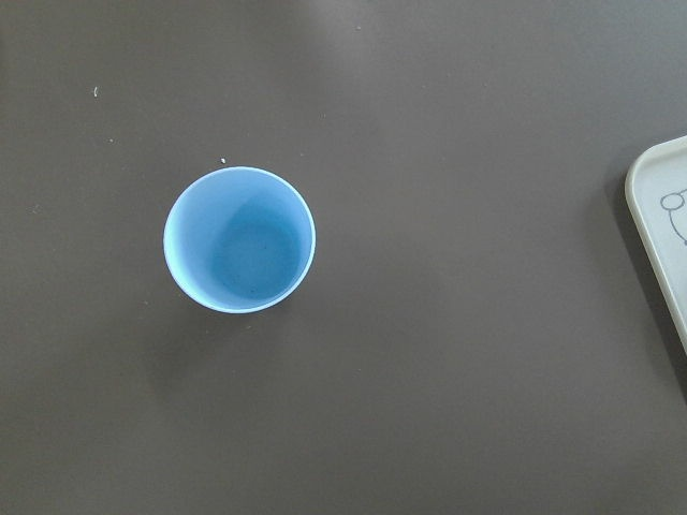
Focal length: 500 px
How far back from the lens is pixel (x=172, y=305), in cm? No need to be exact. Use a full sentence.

The estimated depth of pixel (x=172, y=305) from the camera is 33 cm.

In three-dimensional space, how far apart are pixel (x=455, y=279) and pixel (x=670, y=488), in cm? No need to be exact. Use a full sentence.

The actual distance between pixel (x=455, y=279) and pixel (x=670, y=488) is close to 20 cm.

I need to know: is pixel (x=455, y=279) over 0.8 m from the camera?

No.

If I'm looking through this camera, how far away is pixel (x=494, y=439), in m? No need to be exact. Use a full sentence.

In this image, the depth of pixel (x=494, y=439) is roughly 0.33 m.

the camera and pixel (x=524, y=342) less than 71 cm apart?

Yes.

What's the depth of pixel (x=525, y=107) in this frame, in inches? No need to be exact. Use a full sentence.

Pixel (x=525, y=107) sits 14 in from the camera.

